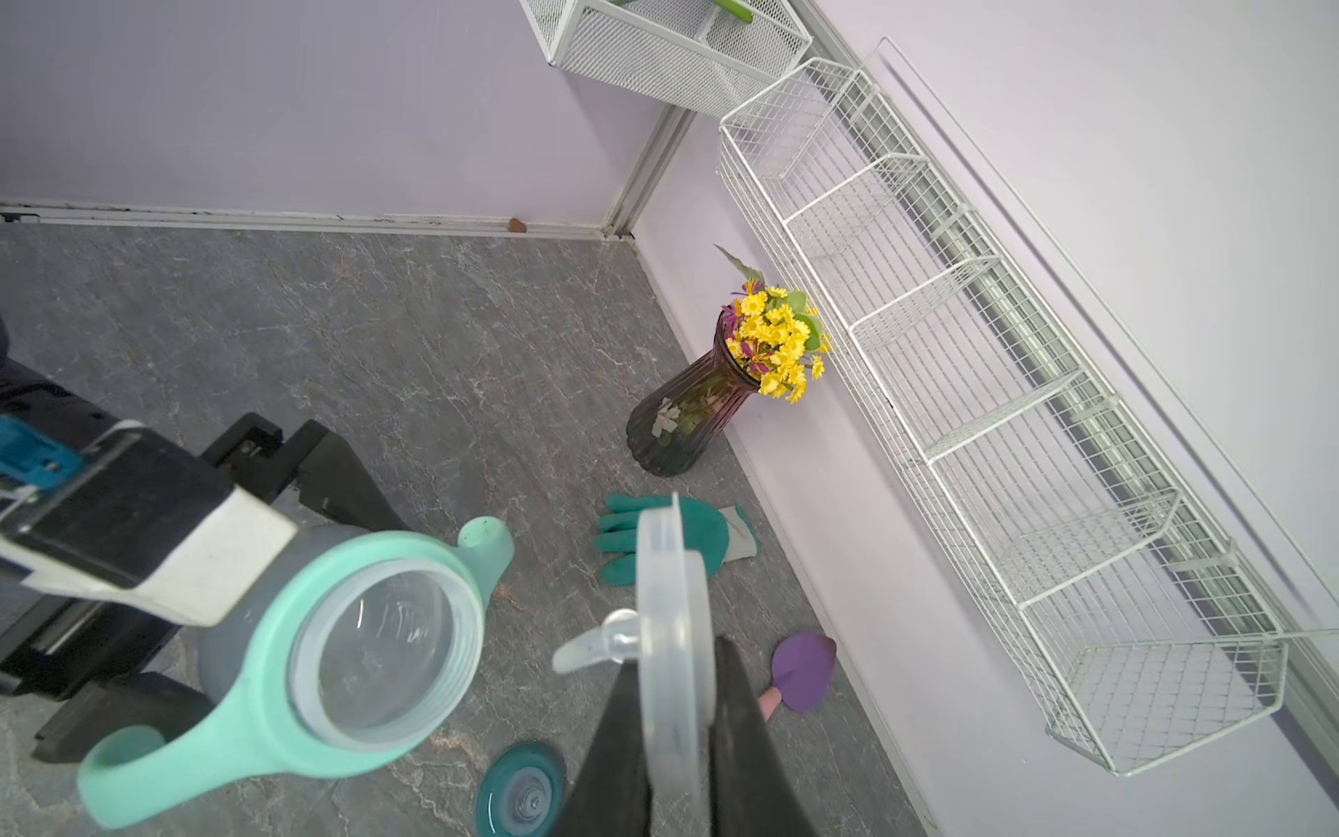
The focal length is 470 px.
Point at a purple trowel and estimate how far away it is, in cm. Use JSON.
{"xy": [806, 655], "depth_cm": 58.1}
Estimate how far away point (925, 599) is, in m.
0.537
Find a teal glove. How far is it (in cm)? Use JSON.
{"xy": [708, 533], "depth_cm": 58.2}
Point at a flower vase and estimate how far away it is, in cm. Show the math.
Location: (681, 416)
Edges: (671, 379), (723, 428)
Size in pixels = √((723 - 671)² + (428 - 379)²) = 71 px
True size ≈ 7.9 cm
Depth = focal length · true size / size in pixels = 470 · 7.9 / 71 = 52.3 cm
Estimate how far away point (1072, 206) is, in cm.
39.4
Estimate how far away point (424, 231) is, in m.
0.587
